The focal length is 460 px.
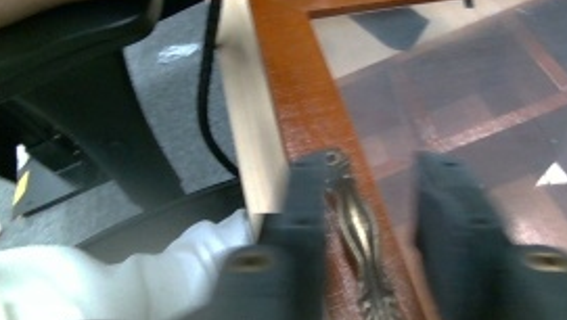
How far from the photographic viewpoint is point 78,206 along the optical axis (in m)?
1.451

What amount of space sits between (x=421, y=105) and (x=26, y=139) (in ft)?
4.875

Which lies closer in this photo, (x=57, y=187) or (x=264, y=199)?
(x=264, y=199)

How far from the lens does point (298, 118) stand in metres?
0.164

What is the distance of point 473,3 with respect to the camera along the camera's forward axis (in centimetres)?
20.7

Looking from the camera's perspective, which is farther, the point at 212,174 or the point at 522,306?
the point at 212,174

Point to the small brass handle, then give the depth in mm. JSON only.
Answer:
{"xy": [365, 256], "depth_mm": 104}

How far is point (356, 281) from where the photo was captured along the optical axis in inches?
3.98

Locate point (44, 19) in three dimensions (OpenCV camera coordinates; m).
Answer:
(-0.182, -0.108, 0.371)

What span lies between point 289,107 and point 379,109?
0.036 m

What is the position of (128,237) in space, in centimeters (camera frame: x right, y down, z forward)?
(-16.4, 8.3, 50.8)

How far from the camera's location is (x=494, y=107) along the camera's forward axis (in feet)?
0.573

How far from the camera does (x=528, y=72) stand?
0.184m

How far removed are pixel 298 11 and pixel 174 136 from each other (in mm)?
1258

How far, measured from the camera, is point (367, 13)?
20.5 cm

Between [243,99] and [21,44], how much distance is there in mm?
173

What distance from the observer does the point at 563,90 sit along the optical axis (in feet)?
0.580

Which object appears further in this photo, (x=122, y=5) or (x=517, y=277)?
(x=122, y=5)
